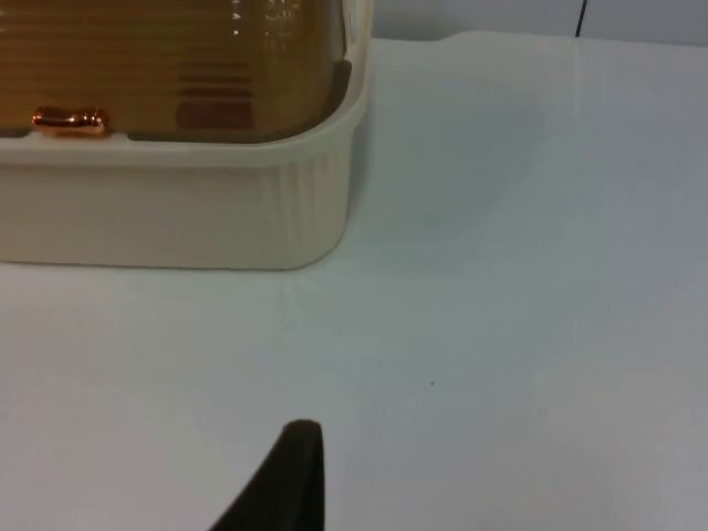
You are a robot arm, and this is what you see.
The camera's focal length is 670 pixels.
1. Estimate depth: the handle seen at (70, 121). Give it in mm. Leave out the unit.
395
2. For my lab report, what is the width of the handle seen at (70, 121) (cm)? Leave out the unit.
1.5
